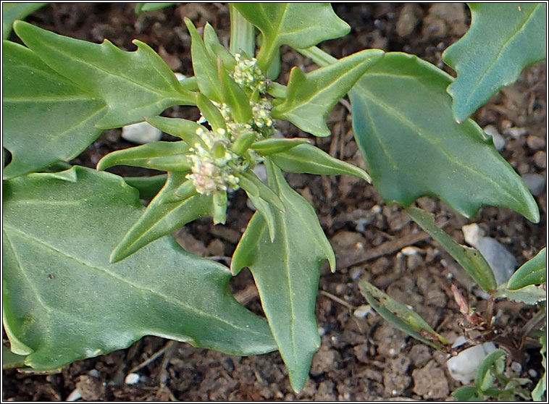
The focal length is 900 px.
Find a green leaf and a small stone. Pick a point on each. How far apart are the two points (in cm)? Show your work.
Green leaf: pixel (287, 274), depth: about 14.9 cm
Small stone: pixel (497, 258), depth: about 17.9 cm
Gap in the image plane: about 4.2 cm
Depth gap = 17.9 - 14.9 = 3.0 cm
Distance = sqrt(gap in the image plane^2 + depth gap^2) = sqrt(4.2^2 + 3.0^2) = 5.2 cm
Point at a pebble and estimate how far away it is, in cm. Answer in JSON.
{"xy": [468, 360], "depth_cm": 17.3}
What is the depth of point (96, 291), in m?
0.154
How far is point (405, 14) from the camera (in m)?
0.189
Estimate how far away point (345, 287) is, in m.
0.181
